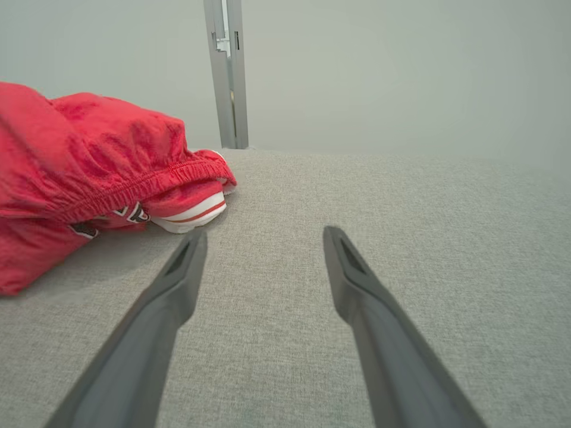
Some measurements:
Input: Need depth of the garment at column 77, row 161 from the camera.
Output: 18.9 cm.
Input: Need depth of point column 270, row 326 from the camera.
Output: 19.7 cm.
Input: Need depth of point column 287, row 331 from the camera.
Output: 19.5 cm.
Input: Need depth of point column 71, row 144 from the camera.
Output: 18.7 cm.
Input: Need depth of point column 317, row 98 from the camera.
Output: 69.3 cm.
